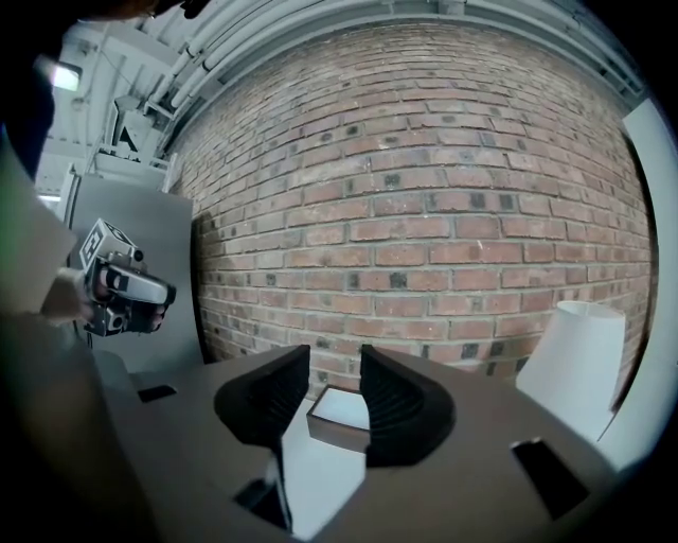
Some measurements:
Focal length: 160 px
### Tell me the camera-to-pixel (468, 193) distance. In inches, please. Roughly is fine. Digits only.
11

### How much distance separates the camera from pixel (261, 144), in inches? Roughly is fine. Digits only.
19

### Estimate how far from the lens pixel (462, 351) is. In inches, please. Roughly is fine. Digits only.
12

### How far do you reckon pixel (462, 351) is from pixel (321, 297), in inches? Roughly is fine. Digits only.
15

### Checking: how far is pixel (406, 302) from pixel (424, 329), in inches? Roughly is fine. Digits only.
3

